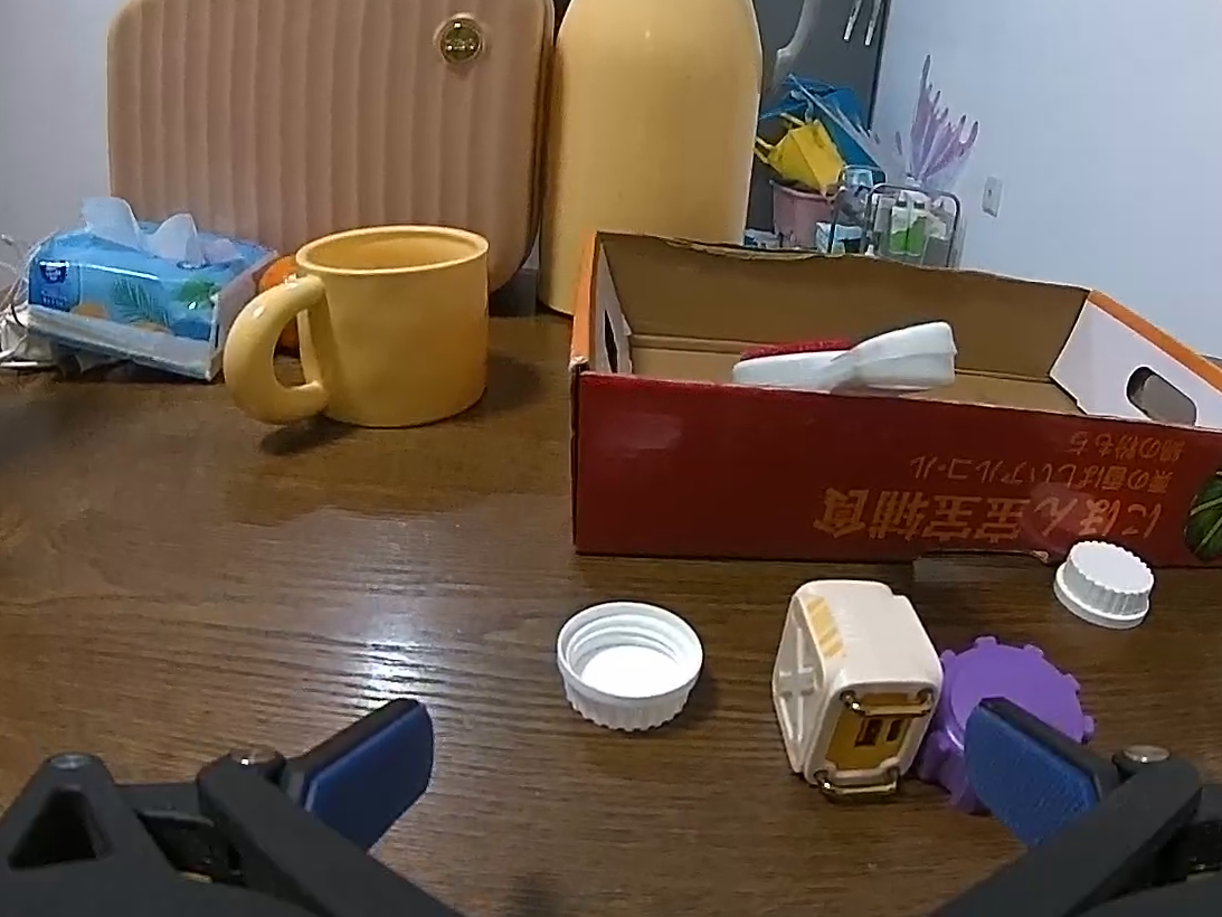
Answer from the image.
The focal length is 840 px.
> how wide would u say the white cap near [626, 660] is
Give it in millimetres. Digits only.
40
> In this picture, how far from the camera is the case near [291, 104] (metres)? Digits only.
0.433
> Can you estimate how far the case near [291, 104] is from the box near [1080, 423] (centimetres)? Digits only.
47.5
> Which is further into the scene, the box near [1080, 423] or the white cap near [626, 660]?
box
